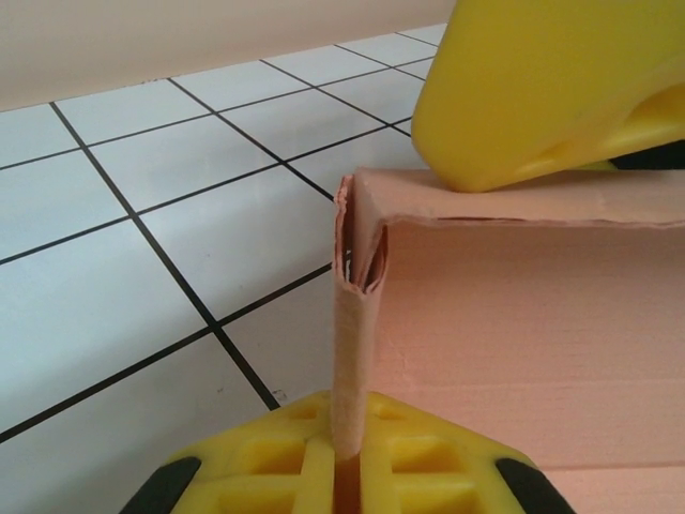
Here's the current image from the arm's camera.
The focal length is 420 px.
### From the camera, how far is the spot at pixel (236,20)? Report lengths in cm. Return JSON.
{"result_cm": 44.2}

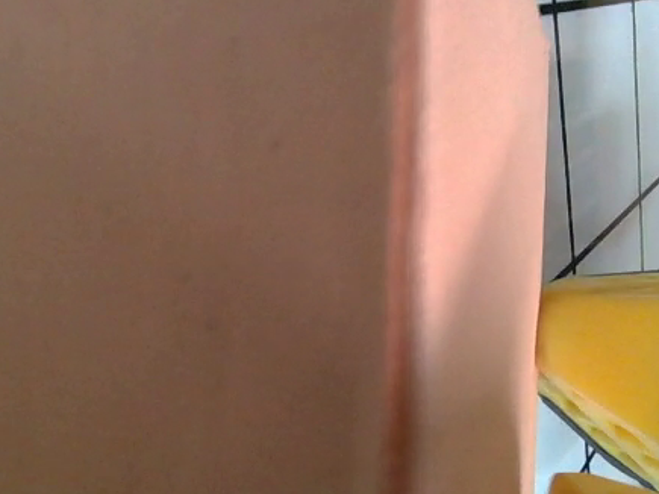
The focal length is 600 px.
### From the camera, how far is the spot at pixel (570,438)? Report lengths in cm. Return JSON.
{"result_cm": 25.5}

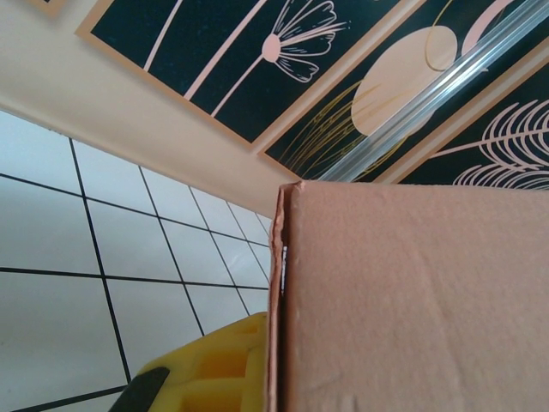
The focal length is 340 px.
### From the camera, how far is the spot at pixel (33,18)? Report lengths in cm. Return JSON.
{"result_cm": 33.4}

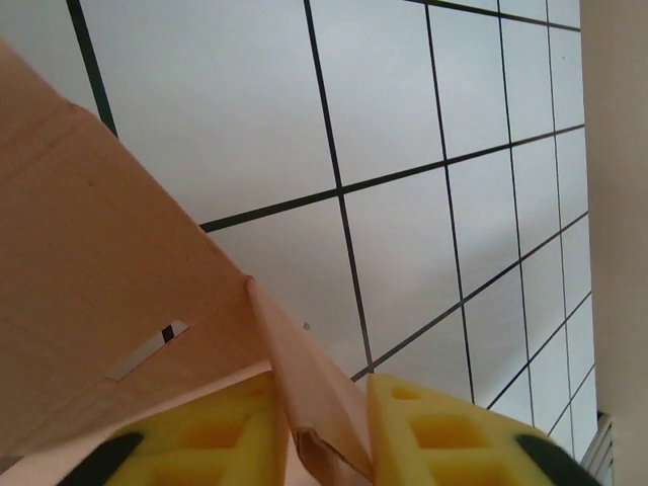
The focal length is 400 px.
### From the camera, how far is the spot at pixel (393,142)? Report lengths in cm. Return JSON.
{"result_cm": 23.0}

